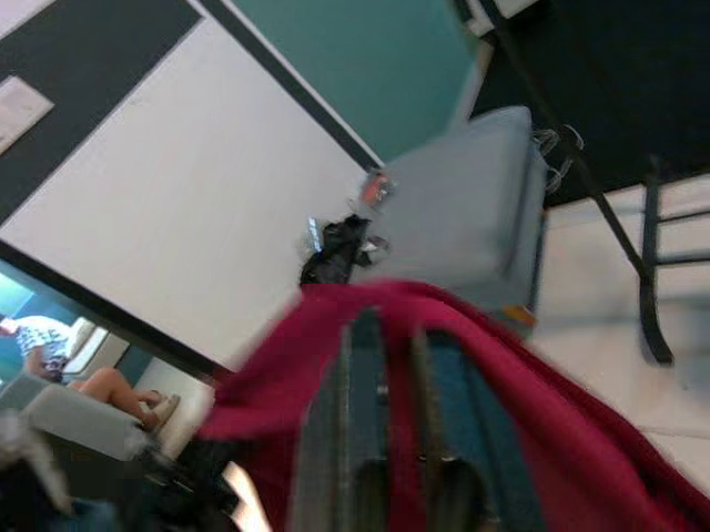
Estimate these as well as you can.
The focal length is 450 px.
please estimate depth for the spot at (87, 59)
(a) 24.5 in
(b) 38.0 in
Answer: b
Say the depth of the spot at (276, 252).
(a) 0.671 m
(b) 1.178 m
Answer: b
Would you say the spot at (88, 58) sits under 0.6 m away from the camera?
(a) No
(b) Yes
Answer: a
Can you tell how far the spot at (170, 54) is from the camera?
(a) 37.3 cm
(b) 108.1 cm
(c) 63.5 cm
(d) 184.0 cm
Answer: b
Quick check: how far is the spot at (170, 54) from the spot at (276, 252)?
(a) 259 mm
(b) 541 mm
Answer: b
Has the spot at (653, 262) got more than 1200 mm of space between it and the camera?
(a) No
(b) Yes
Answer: a
